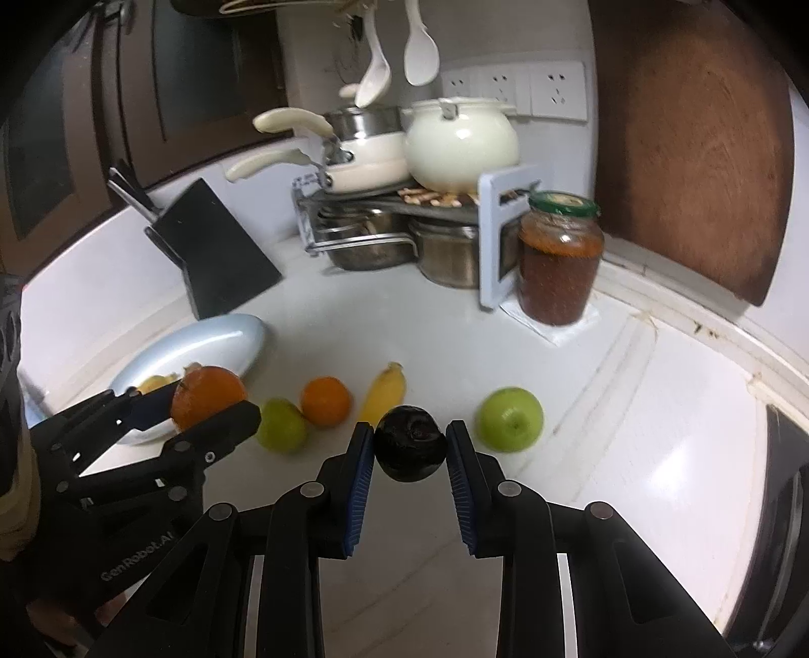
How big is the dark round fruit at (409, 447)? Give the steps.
Real size ≈ 2.9 cm
Opposite edges: (387, 413), (428, 475)
Size in pixels = √((428 - 387)² + (475 - 413)²) = 74 px
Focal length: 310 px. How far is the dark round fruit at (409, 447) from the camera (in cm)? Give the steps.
Depth = focal length × real size / size in pixels = 310 × 2.9 / 74 = 12.1 cm
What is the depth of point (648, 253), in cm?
31.7
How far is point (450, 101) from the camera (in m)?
0.265
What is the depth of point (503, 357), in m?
0.316
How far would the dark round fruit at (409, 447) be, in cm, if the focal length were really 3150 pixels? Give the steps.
Depth = focal length × real size / size in pixels = 3150 × 2.9 / 74 = 123.4 cm
